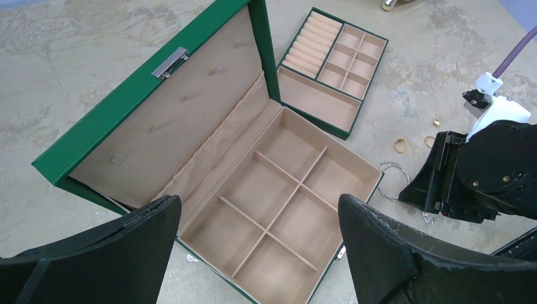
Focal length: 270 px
### How much lateral travel brings the tool tip in line with the box located at (190, 134)?
Options: left: 7.7 cm | right: 7.7 cm
left: 7.7 cm

### Looking down the gripper's axis, how far ahead of the tips is the box located at (190, 134)?
Options: 12.5 cm | 7.2 cm | 2.4 cm | 4.2 cm
12.5 cm

